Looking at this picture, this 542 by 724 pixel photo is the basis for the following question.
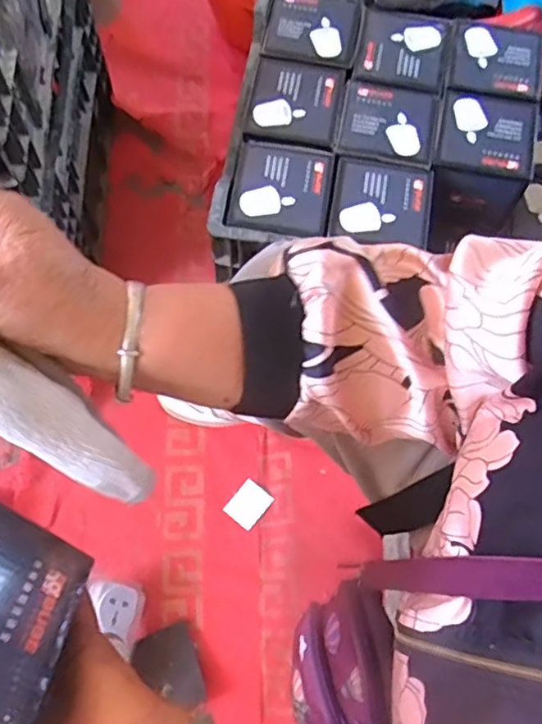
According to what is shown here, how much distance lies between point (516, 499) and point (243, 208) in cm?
53.5

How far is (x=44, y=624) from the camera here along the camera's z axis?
29.0 centimetres

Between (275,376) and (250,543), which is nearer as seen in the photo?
(275,376)

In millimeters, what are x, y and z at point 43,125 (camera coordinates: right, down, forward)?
(-269, -275, 746)

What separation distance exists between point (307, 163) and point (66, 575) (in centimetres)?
57.1

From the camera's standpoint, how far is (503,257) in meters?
0.334

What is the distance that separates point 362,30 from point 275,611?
0.753 metres

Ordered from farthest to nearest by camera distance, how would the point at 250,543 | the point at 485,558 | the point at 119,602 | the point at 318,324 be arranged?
the point at 250,543 → the point at 119,602 → the point at 318,324 → the point at 485,558

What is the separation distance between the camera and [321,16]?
84.0 cm

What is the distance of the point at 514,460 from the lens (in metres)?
0.268

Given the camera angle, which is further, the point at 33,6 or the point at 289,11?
the point at 289,11

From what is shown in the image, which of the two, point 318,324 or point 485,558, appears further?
point 318,324

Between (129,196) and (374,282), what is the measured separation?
2.550 feet

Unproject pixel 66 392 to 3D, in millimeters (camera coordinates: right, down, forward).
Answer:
(-97, 16, 292)

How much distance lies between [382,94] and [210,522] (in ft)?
1.921

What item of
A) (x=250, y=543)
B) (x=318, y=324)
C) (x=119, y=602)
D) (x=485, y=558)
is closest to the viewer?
(x=485, y=558)

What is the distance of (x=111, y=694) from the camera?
28.9 cm

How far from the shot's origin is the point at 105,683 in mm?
293

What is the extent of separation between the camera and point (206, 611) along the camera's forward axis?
2.512 feet

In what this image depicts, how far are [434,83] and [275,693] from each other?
0.784m

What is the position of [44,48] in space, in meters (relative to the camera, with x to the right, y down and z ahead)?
(-0.277, -0.379, 0.781)

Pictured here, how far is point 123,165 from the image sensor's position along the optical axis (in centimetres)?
102.2

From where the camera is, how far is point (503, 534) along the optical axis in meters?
0.262
